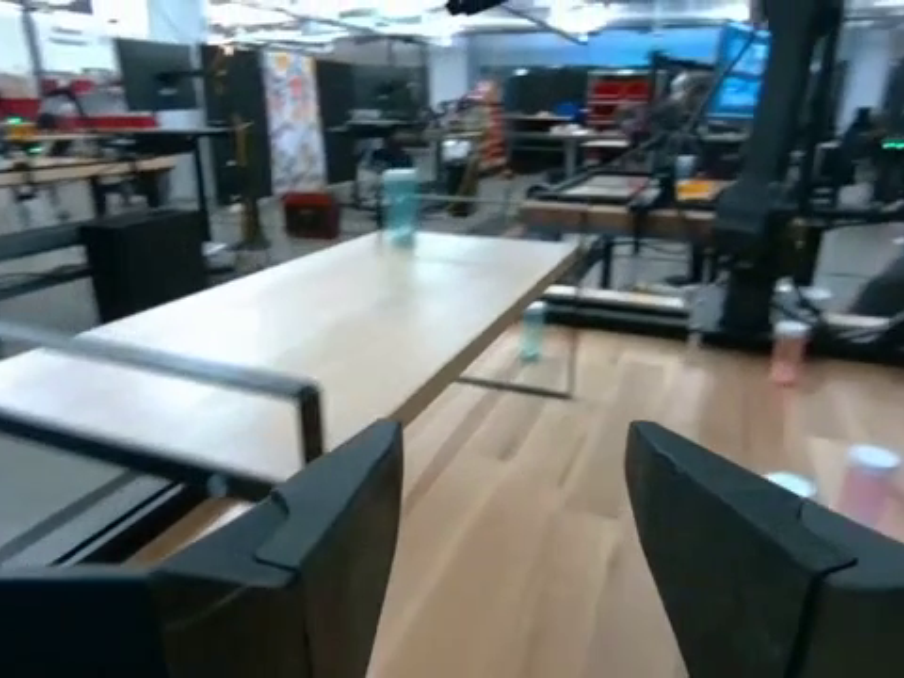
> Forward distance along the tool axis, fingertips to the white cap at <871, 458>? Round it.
9 inches.
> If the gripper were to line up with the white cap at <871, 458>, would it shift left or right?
Right.
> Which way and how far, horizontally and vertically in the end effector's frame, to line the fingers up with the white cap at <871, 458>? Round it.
9 inches to the right / 5 inches down.
